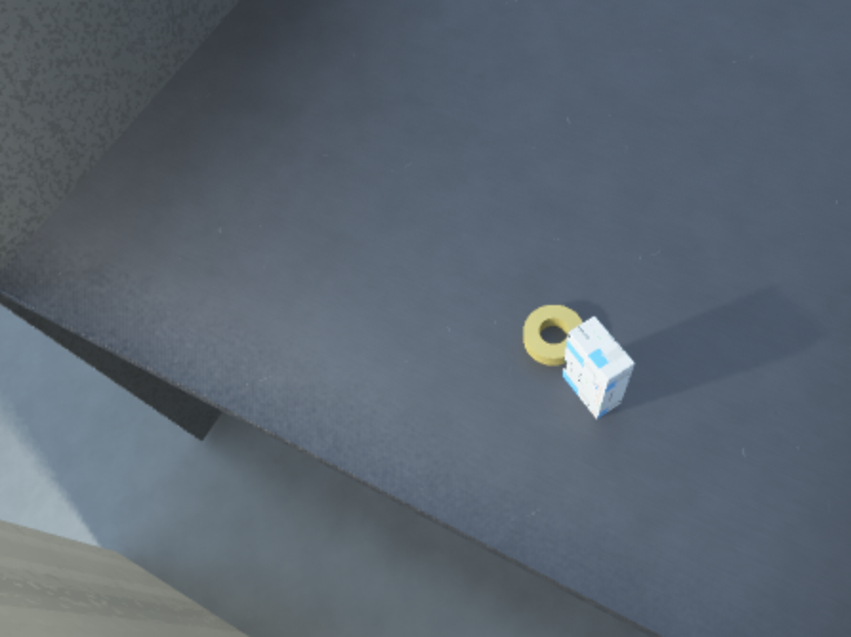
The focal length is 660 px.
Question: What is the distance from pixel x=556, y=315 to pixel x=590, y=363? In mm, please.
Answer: Approx. 123 mm.

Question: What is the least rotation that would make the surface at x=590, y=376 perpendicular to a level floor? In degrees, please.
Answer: Approx. 1 deg.

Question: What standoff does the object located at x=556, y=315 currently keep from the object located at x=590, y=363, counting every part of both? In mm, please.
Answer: Approx. 10 mm.

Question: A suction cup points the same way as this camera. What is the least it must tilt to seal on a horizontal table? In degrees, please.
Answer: Approx. 29 deg.

